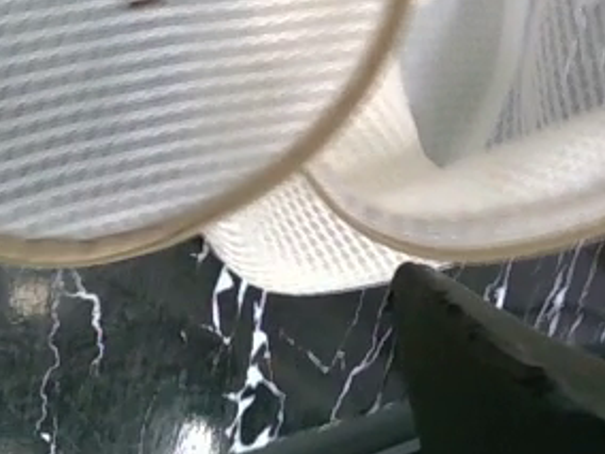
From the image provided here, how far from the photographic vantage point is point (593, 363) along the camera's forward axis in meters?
0.103

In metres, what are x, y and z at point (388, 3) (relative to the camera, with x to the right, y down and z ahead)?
(0.021, -0.055, 0.204)

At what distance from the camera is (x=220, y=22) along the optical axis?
0.188m

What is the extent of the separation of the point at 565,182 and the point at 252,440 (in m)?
0.137

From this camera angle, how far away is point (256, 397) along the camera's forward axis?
292 mm

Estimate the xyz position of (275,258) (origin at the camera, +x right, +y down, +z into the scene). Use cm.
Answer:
(-0.8, 0.9, 25.0)

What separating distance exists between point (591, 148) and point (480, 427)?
0.591 feet

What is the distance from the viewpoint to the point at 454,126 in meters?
0.285

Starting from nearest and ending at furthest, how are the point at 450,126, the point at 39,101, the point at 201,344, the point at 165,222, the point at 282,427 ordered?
the point at 39,101, the point at 165,222, the point at 201,344, the point at 450,126, the point at 282,427

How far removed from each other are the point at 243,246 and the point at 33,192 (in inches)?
2.99

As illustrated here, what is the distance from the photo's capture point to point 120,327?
23.4 cm

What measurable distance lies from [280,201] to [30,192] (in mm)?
77

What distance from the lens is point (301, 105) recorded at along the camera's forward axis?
0.204m

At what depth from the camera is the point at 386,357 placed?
346 millimetres

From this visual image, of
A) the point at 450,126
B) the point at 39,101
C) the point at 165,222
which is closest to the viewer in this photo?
the point at 39,101

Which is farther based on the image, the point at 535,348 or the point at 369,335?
the point at 369,335

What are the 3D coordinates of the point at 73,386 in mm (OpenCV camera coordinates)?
(-64, 44, 229)

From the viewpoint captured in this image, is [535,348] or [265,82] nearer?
[535,348]

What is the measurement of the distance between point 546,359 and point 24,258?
0.119 metres

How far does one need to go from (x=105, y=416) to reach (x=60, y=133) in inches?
3.93

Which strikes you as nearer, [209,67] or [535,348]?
[535,348]

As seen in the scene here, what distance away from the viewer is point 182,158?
0.629 ft

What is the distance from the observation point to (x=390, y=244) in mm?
247
